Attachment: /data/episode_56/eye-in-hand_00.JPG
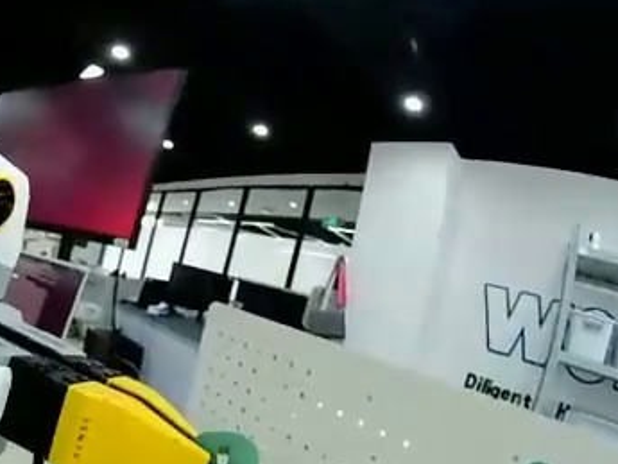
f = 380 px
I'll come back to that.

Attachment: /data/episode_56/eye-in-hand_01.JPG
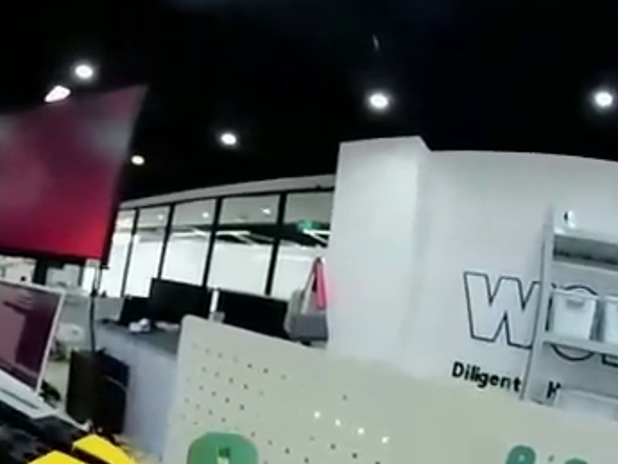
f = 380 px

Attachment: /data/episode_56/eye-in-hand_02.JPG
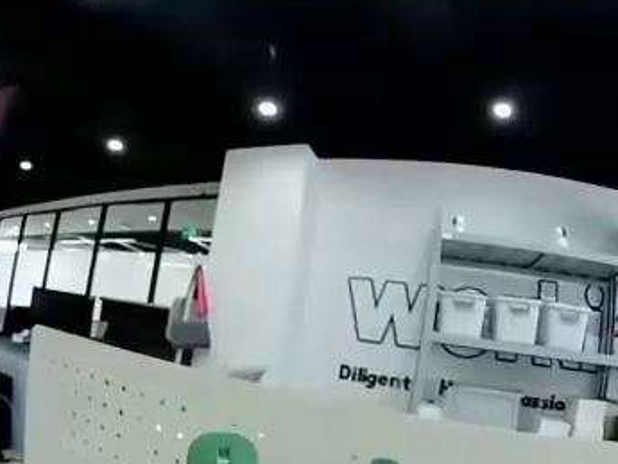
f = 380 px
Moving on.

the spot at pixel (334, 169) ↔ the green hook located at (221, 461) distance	3.03 m
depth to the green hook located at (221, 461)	0.11 m
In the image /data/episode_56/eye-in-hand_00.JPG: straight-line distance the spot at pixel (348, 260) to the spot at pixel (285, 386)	2.56 m
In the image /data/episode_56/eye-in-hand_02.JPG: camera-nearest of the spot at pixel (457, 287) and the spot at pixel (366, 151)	The spot at pixel (457, 287)
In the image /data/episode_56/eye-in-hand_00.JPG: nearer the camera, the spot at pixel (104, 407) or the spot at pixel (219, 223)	The spot at pixel (104, 407)
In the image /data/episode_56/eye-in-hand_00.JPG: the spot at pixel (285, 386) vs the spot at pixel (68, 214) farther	The spot at pixel (68, 214)
